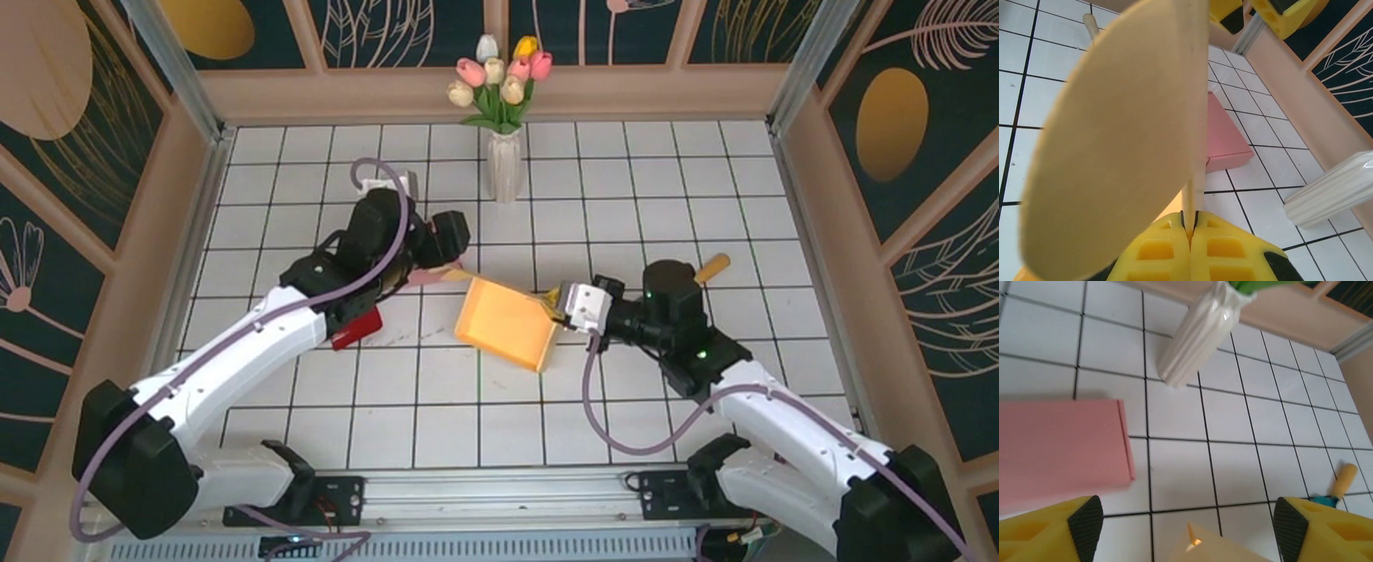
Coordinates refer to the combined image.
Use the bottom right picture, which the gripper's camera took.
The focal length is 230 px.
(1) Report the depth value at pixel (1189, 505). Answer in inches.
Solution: 12.5 inches.
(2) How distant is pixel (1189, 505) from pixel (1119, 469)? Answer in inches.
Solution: 4.7 inches.
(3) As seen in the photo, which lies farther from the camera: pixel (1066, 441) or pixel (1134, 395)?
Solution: Pixel (1134, 395).
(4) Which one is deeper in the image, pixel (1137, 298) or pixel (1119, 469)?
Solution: Pixel (1137, 298).
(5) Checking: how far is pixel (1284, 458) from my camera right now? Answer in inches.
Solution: 16.9 inches.
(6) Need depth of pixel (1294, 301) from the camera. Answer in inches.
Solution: 21.5 inches.
